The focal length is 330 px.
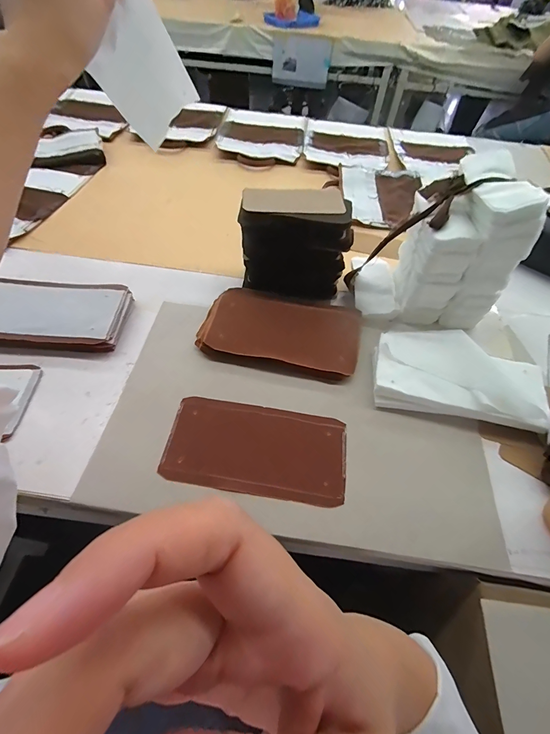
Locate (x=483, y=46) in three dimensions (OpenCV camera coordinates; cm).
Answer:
(101.4, -155.6, 159.3)

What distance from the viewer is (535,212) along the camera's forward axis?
43.3cm

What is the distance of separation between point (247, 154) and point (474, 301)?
2.395 feet

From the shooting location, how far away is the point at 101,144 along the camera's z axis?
2.855ft

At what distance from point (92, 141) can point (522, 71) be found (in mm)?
2024

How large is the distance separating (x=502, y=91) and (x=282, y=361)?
7.271ft

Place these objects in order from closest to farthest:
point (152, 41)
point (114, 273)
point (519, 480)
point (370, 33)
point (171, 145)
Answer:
point (152, 41), point (519, 480), point (114, 273), point (171, 145), point (370, 33)

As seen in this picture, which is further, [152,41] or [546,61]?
[546,61]

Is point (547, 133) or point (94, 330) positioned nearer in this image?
point (94, 330)

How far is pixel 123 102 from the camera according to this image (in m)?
0.427

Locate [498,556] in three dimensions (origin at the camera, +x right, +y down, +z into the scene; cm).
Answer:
(27.7, 23.4, 40.6)

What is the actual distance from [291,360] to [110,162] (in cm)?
76.2

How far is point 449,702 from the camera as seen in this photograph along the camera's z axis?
0.229m

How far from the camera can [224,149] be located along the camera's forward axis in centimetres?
92.0

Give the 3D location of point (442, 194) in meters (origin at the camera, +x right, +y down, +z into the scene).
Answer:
(0.253, -0.260, 0.496)

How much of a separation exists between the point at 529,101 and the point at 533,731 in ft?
7.187

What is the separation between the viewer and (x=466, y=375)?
0.507 metres

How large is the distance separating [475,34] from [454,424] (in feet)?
7.663

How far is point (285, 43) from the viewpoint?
1.605 meters

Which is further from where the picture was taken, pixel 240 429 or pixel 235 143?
pixel 235 143

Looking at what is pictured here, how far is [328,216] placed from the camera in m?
0.529

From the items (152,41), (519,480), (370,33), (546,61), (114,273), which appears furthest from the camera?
(370,33)

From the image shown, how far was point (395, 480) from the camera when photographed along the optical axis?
459 mm
